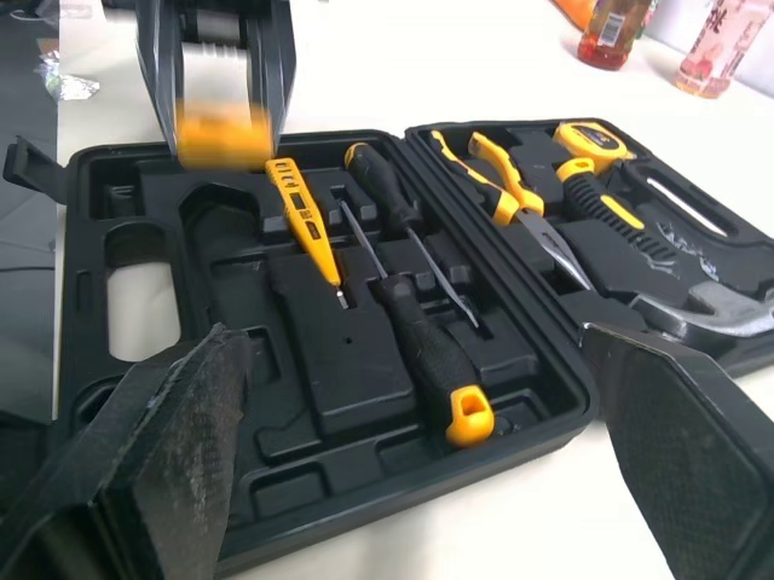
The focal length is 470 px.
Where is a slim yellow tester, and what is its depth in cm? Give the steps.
Pixel: (301, 218)
Opposite edges: (297, 239), (323, 226)
Size in the image = sqrt((323 - 297)^2 + (239 - 226)^2) = 29 px
Real size: about 1.6 cm
Distance = focal length * real size / size in the image = 470 * 1.6 / 29 = 25.9 cm
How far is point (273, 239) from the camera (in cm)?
24.6
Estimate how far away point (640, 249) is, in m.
0.28
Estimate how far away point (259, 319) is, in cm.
20.9
